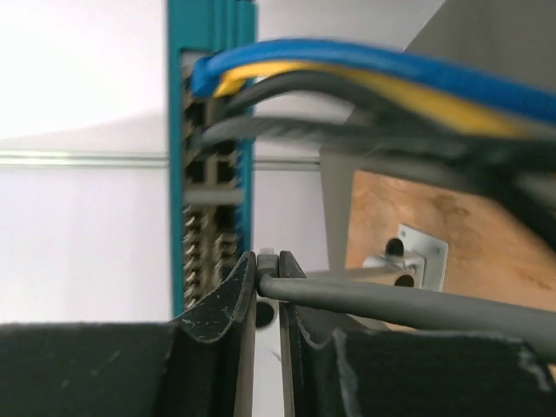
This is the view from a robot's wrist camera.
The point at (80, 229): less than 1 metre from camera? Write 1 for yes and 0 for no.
1

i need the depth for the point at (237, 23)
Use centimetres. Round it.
16

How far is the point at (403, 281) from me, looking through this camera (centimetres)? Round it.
38

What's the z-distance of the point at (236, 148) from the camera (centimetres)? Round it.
17

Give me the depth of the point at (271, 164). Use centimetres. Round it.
86

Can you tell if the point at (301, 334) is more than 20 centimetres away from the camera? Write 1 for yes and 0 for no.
0

